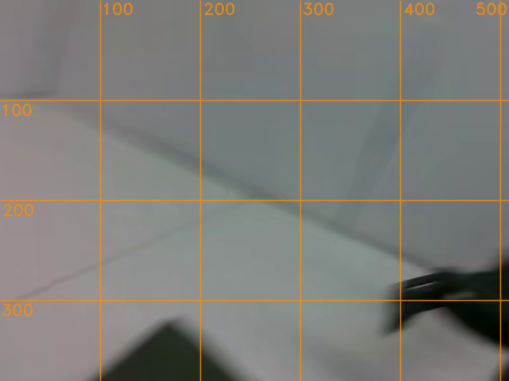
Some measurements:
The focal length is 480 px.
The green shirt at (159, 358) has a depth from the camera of 434 millimetres.
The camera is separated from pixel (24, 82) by 1046 millimetres.
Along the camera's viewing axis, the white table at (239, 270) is 628 millimetres out.
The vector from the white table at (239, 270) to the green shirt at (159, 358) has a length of 211 millimetres.
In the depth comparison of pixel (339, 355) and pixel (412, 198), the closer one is pixel (339, 355).
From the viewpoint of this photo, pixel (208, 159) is 1002 millimetres away.
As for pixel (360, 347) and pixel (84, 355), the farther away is pixel (360, 347).
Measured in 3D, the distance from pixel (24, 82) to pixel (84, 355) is 807 millimetres.
